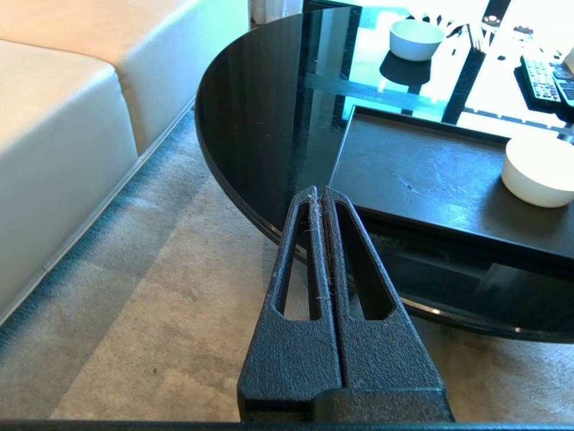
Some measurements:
Q1. Estimate the camera's range to the spot at pixel <468, 224>. Answer in a sentence.
A1. The spot at pixel <468, 224> sits about 507 mm away.

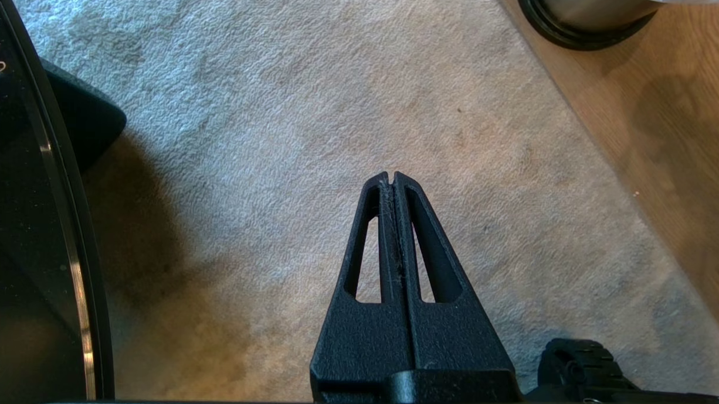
Q2. Estimate the camera's range to the spot at pixel <532, 198>. Answer in a sentence.
A2. The spot at pixel <532, 198> sits about 609 mm away.

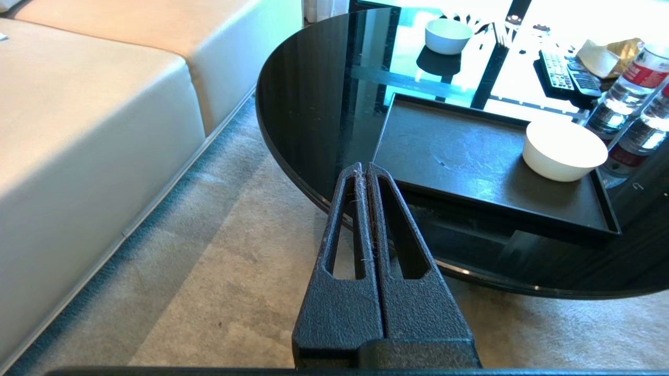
Q3. Estimate the camera's range to the spot at pixel <589, 253>. Answer in a sentence.
A3. The spot at pixel <589, 253> sits about 446 mm away.

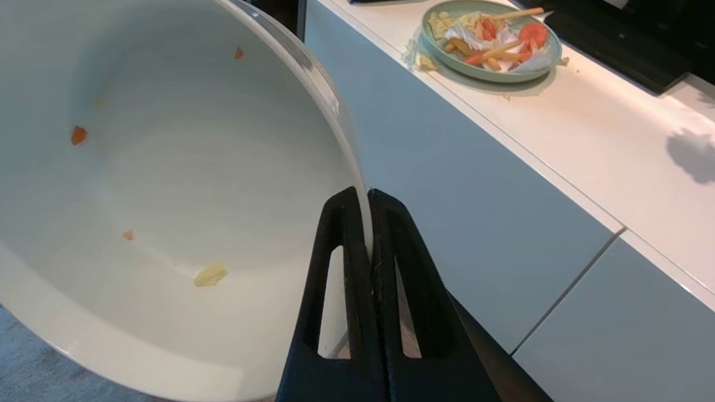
Q4. Estimate the camera's range to the spot at pixel <701, 123>. Answer in a sentence.
A4. The spot at pixel <701, 123> sits about 686 mm away.

